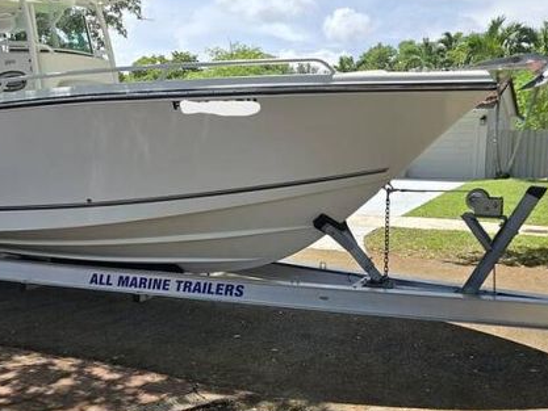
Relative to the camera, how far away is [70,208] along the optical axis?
5436 mm

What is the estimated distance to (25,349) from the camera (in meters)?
5.38

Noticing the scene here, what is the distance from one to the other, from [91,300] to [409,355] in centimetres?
347

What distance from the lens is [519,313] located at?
447 cm

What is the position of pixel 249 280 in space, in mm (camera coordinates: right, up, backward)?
(-198, -581, -5076)

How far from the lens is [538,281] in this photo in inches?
310

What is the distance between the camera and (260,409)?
167 inches

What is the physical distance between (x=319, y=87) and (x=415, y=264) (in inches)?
189

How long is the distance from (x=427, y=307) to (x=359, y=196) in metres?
1.00

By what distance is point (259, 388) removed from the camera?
4644 millimetres

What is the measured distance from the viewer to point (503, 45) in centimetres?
2944

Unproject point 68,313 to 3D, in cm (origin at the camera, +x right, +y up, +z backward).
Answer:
(-210, -110, -652)

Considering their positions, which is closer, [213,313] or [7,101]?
[7,101]

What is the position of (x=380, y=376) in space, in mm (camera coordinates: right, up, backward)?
(786, -1276, -4971)

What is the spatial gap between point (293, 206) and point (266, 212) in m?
0.22

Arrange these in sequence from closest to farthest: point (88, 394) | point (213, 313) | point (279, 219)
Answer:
point (88, 394), point (279, 219), point (213, 313)

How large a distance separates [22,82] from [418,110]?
12.2 ft

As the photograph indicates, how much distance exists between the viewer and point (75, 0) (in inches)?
267

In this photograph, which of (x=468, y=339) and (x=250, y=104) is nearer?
(x=250, y=104)

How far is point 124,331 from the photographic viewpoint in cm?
594

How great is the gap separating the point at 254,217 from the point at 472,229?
1636 mm

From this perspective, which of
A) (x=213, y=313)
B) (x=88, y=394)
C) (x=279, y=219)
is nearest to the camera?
(x=88, y=394)

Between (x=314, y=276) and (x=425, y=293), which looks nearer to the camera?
(x=425, y=293)
